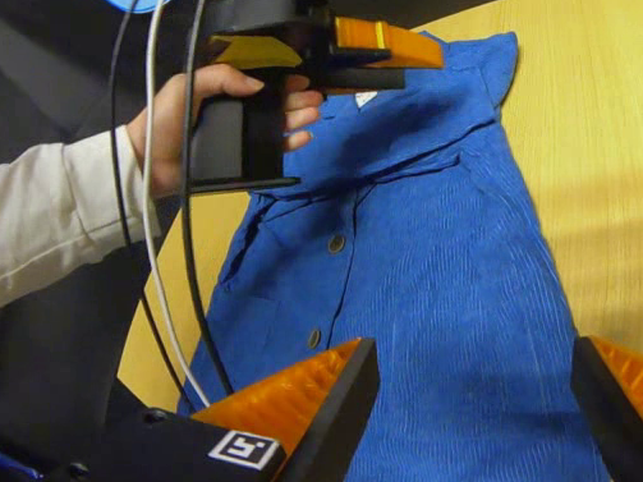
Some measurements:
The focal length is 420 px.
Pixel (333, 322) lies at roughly 35.7 cm from the camera.
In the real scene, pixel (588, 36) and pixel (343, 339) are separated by 43.9 cm, point to point.
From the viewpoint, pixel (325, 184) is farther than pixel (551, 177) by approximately 16.1 cm.
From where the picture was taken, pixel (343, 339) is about 34.1 cm away.
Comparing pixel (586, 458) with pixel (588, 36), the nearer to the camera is pixel (586, 458).
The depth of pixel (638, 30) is 27.7 cm.
